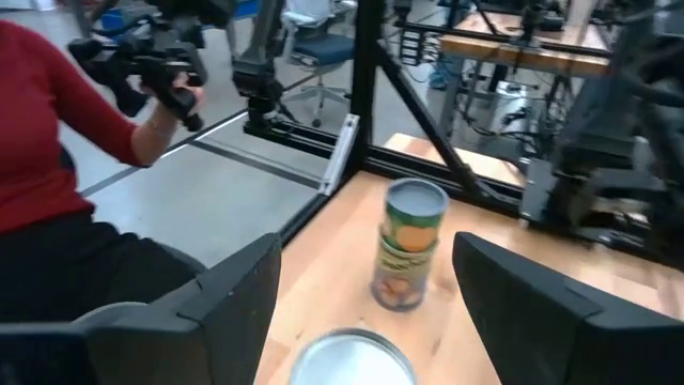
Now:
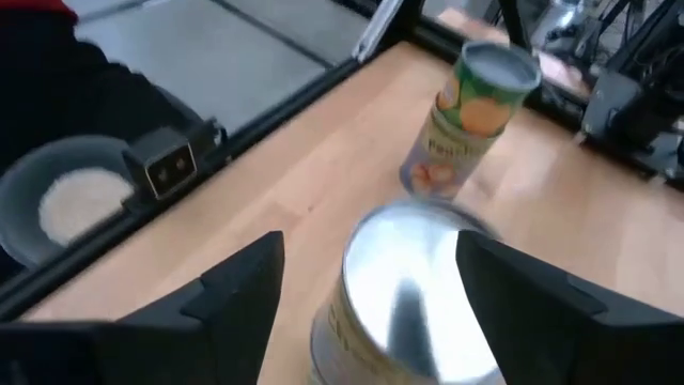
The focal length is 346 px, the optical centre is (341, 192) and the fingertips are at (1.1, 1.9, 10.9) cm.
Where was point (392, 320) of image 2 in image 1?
out of view
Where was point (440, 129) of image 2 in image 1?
[388, 252]
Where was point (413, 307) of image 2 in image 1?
out of view
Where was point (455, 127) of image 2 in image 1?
[396, 249]
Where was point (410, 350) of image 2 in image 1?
out of view
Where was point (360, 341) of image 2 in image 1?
out of view
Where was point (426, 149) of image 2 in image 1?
[383, 268]
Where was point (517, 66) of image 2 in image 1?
[432, 194]
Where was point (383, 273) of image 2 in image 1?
out of view
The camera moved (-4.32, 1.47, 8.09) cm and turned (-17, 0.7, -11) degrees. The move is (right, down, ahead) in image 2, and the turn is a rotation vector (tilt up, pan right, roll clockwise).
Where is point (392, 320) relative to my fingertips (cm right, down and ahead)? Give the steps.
Match in image 1: out of view, so can't triangulate
Depth by eye ~ 10.5 cm
Right of the camera = (x - centre x) * depth / focal length = (392 - 341) * 10.5 / 346 = 1.5 cm
Down from the camera = (y - centre y) * depth / focal length = (320 - 192) * 10.5 / 346 = 3.9 cm
From the fingertips = (right, down, depth) - fingertips = (1.5, 3.9, 10.5) - (1.1, 1.9, 10.9) = (0.4, 2.0, -0.4) cm
Is that point where the fingertips would close? maybe
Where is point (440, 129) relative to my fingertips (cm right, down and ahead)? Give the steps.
Match in image 1: (388, 252)
Lens distortion: small
Corrected for the turn = (388, 252) rotated by (17, -0.7, 11) degrees = (381, 157)
Disparity in x = 381 - 440 = -59 px
Pixels from centre = 381 - 341 = 40 px
Depth = (focal length * move right - pixels from centre * move ahead) / disparity = (346 * (-4.32) - 40 * 8.09) / (-59) = (-1494.72 - 323.6) / (-59) = -1818.32 / (-59) = 30.8 cm
Right of the camera = (x - centre x) * depth / focal length = (440 - 341) * 30.8 / 346 = 8.8 cm
Down from the camera = (y - centre y) * depth / focal length = (129 - 192) * 30.8 / 346 = -5.6 cm
From the fingertips = (right, down, depth) - fingertips = (8.8, -5.6, 30.8) - (1.1, 1.9, 10.9) = (7.7, -7.5, 19.9) cm
Is that point where the fingertips would close? no
